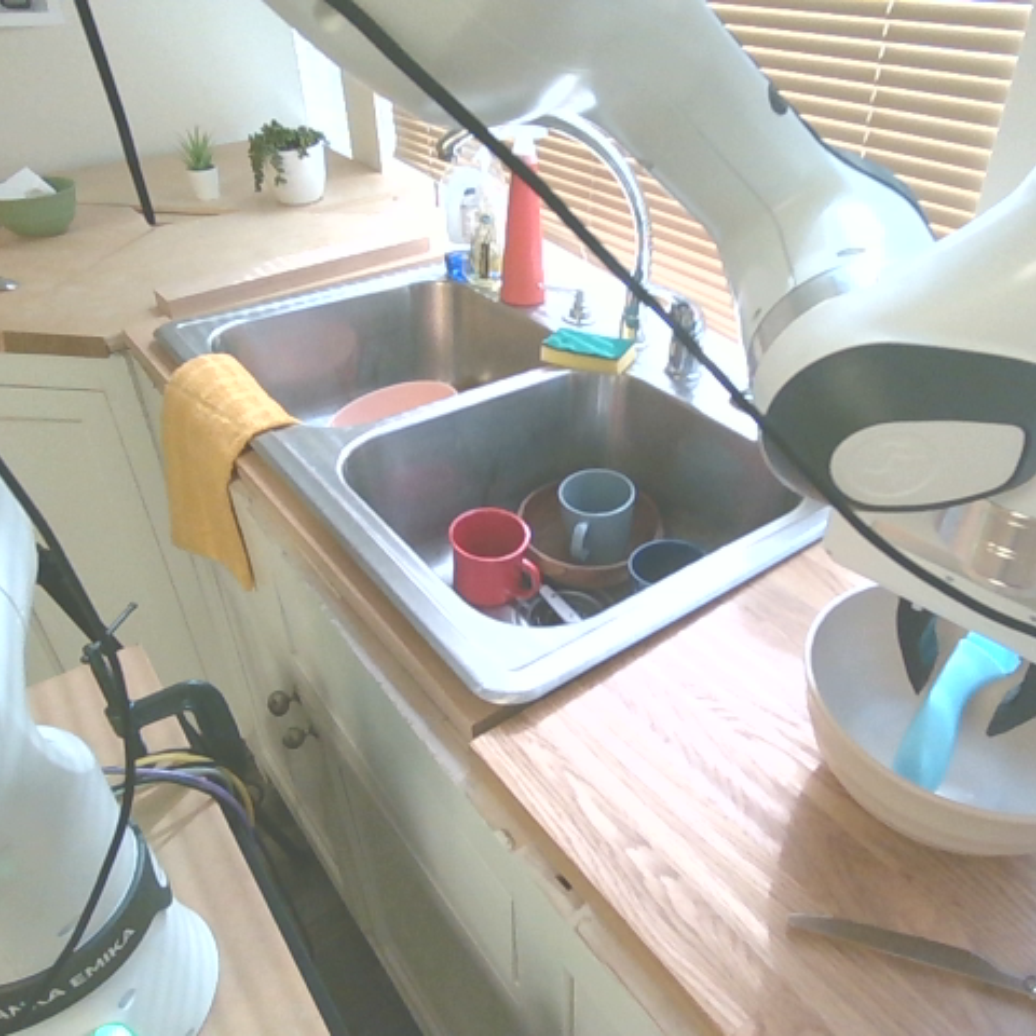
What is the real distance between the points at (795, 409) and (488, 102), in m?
0.16
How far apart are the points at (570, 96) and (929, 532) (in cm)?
28.9
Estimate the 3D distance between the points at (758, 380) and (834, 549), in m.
0.19
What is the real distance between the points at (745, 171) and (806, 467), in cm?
13.8
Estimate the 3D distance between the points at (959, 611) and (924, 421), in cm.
19.8
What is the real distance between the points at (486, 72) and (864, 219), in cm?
19.3
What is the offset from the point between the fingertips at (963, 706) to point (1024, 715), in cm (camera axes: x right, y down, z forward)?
0.9, -0.7, -5.2
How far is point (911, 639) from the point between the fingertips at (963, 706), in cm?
6.6
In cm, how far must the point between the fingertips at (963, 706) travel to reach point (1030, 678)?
8.0
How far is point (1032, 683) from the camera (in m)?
0.47
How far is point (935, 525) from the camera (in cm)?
43.5
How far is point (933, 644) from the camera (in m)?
0.51
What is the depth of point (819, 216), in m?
0.37
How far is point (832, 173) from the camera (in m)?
0.38
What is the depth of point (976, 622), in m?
0.46
